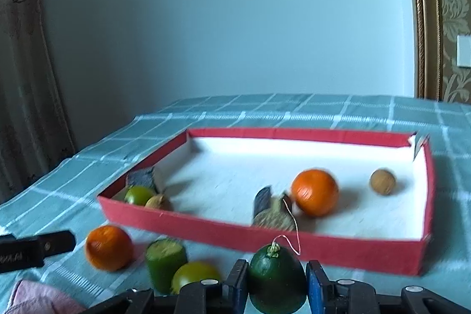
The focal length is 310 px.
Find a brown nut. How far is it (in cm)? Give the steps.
Position in the image: (383, 182)
Opposite edges: (371, 174), (395, 189)
Size in pixels = sqrt((395 - 371)^2 + (189 - 174)^2) = 28 px
True size: about 2.7 cm
Depth = focal length * true size / size in pixels = 310 * 2.7 / 28 = 29.9 cm
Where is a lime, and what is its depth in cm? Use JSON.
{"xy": [139, 195], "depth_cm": 29.7}
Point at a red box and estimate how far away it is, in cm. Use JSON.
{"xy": [343, 253], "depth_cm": 21.5}
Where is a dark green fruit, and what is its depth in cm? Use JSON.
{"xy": [276, 274], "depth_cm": 12.1}
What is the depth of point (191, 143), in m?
0.444
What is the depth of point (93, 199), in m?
0.364
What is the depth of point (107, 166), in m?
0.449
